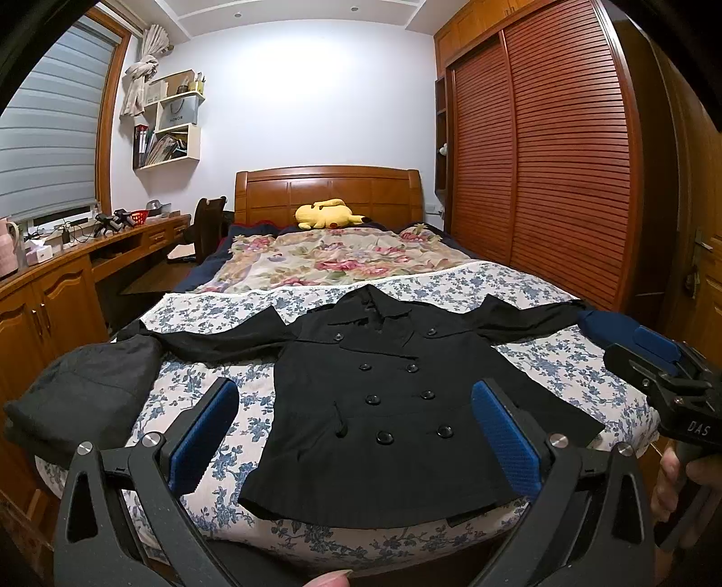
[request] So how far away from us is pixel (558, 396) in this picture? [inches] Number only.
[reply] 15.1
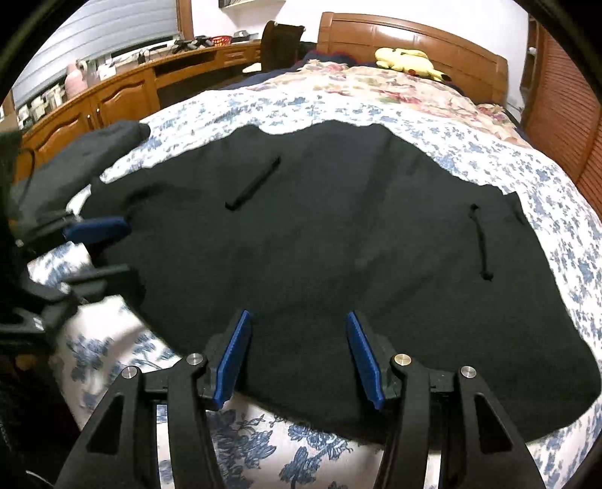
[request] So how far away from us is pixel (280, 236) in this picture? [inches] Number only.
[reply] 7.2
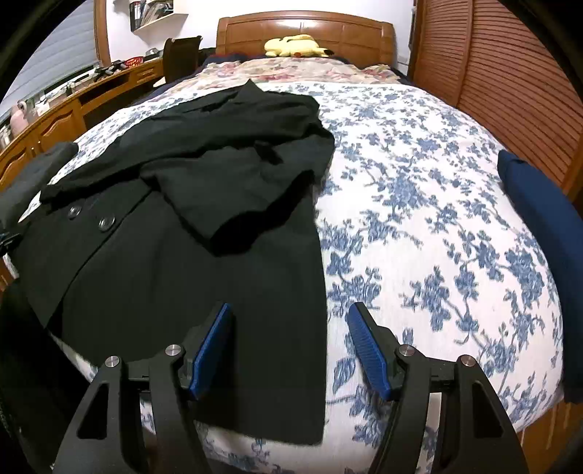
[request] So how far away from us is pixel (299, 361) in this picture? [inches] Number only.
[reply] 4.4
